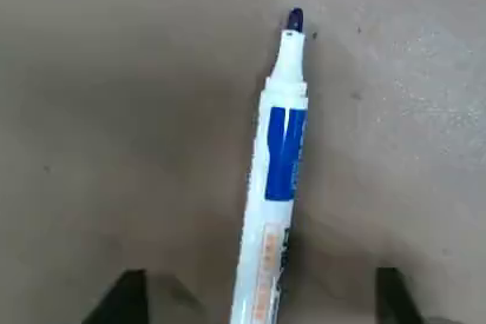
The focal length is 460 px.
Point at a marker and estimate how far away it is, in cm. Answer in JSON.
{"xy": [270, 223], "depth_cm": 13.9}
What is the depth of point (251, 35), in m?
0.14
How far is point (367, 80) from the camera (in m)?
0.14
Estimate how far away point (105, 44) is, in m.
0.15
